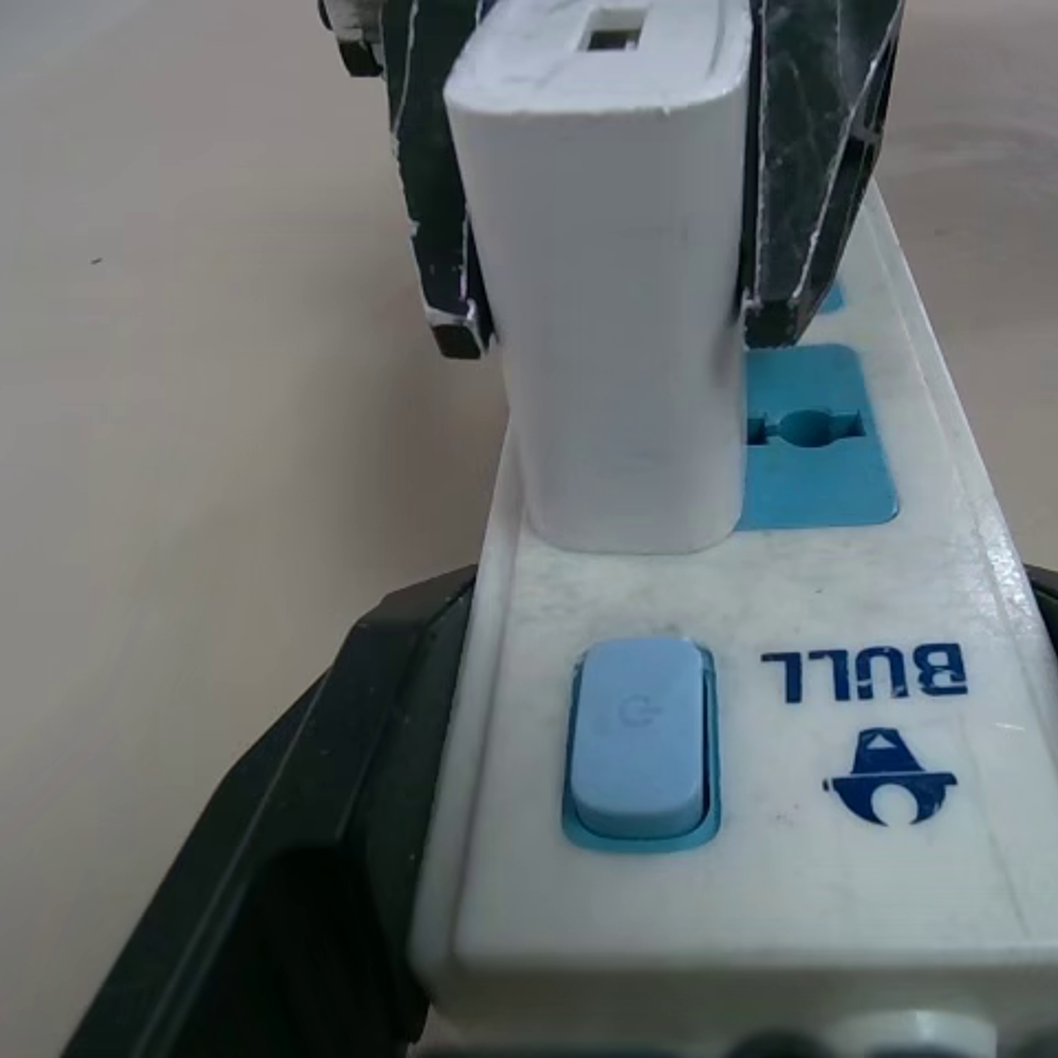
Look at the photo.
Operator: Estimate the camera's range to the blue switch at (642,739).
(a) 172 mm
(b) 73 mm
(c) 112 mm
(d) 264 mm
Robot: (b) 73 mm
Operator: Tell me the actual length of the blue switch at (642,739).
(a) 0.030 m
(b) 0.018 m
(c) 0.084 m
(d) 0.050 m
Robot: (b) 0.018 m
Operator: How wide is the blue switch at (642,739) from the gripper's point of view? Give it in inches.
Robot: 0.5 in
